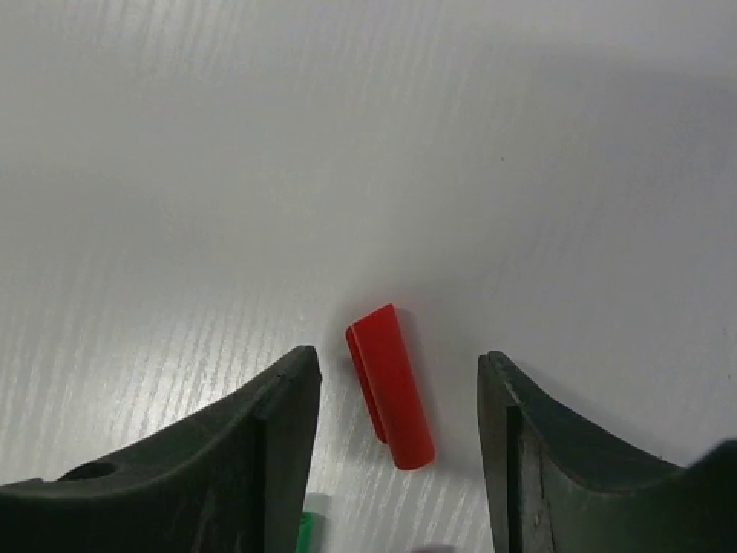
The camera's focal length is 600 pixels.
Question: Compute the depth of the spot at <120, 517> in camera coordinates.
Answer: Roughly 5.5 centimetres.

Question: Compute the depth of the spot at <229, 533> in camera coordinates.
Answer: Roughly 8.4 centimetres.

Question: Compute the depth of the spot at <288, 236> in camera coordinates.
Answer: Roughly 16.0 centimetres.

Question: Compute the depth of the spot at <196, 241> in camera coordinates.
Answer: Roughly 16.4 centimetres.

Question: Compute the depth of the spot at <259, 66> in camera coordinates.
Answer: Roughly 15.6 centimetres.

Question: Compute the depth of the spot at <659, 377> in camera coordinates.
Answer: Roughly 14.7 centimetres.

